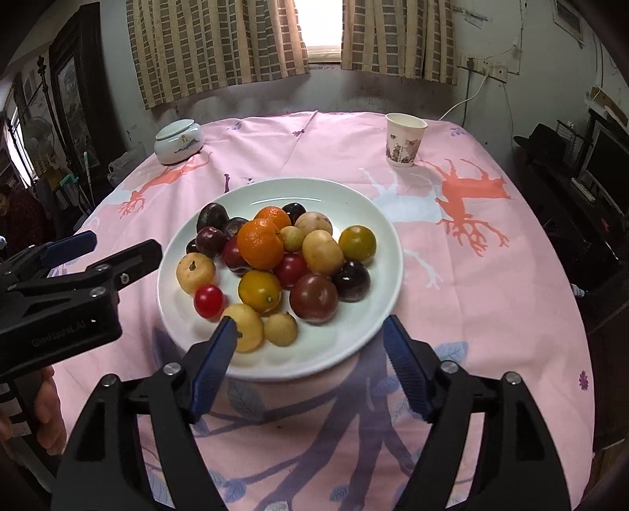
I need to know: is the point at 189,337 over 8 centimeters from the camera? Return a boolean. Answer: true
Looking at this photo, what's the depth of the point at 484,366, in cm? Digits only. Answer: 15.8
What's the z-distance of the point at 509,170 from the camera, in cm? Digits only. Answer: 90.7
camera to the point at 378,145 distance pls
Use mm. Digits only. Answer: 436
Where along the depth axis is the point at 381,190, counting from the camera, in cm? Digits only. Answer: 33.1
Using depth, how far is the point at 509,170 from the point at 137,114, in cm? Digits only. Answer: 221.1
